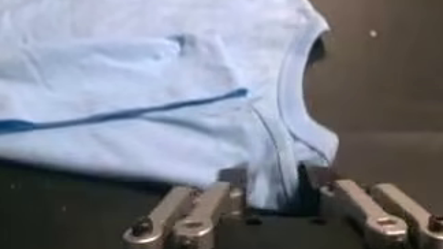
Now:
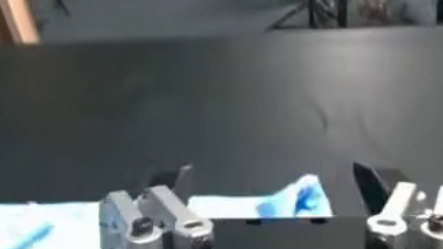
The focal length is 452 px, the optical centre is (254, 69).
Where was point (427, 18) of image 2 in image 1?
out of view
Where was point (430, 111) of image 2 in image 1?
out of view
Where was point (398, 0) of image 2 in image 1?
out of view
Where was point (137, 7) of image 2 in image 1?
out of view
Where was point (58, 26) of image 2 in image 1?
out of view
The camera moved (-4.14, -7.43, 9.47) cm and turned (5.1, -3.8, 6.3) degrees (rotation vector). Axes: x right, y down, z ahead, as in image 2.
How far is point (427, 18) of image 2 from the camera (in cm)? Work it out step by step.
Match in image 1: out of view, so can't triangulate
Depth ≈ 257.9 cm
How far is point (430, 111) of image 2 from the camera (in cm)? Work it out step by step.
Match in image 1: out of view, so can't triangulate
Depth ≈ 35.1 cm
